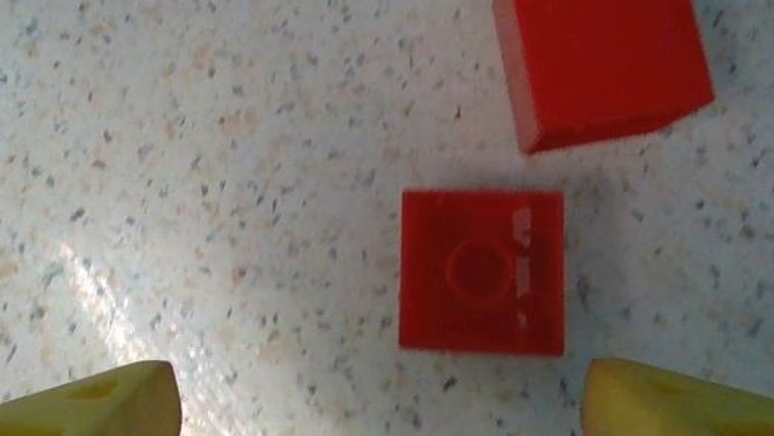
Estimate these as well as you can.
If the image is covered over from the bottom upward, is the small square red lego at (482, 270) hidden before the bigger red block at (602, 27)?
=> yes
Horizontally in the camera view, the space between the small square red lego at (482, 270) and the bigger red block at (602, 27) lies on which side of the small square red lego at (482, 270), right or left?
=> right
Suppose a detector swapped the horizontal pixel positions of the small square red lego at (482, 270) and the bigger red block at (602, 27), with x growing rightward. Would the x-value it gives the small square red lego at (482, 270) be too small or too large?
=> too large
